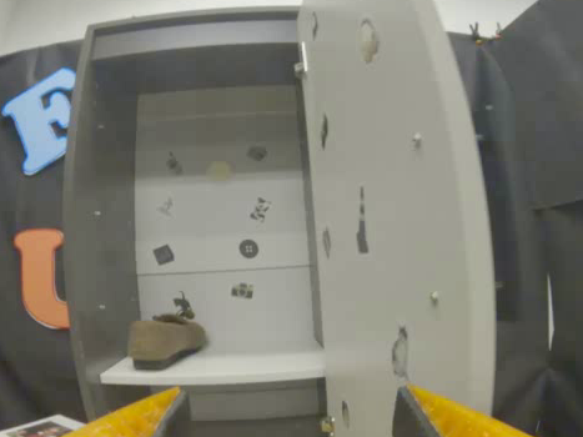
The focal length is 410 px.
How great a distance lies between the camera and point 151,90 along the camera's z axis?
830 mm

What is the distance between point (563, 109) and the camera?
98.9 centimetres

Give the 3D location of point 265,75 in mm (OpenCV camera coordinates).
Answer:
(-54, -346, 813)

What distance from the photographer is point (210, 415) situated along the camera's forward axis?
0.710 m

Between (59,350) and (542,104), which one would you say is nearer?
(59,350)

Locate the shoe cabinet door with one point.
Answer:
[393, 256]

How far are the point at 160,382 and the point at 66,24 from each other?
208.4 cm

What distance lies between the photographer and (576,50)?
2.913 ft

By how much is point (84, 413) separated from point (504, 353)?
1.219m

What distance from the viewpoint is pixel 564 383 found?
961 mm

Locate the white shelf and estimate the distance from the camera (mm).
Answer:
[226,368], 551 mm

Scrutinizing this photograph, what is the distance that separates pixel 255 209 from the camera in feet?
2.707

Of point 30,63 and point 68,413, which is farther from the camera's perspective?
point 30,63

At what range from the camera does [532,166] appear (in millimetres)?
1152

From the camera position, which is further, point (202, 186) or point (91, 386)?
point (202, 186)

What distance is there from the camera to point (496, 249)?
1.137 m

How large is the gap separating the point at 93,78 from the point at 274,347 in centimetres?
63.8

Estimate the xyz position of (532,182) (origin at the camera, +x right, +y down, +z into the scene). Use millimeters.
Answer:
(778, -146, 1161)

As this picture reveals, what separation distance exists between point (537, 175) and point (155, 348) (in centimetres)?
121.1
